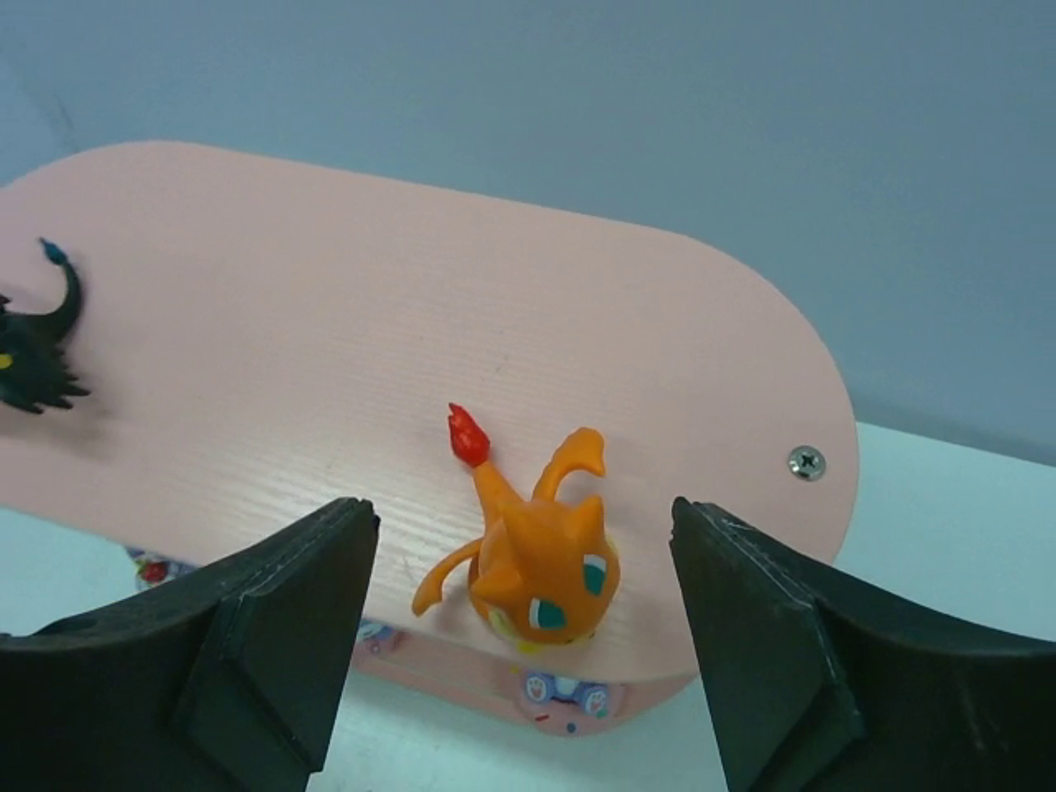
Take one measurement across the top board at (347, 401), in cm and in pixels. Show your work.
Actual size ~ 30.3 cm
Opposite edges: (69, 349), (854, 498)
Size in pixels = sqrt((854 - 69)**2 + (498 - 349)**2) = 799 px
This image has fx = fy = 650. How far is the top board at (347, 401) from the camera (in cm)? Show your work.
Depth = focal length * actual size / size in pixels = 650 * 30.3 / 799 = 24.6 cm
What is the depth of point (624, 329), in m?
0.25
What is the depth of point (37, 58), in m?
0.60
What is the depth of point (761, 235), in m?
0.48
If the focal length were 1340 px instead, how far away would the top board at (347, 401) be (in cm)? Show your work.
Depth = focal length * actual size / size in pixels = 1340 * 30.3 / 799 = 50.8 cm
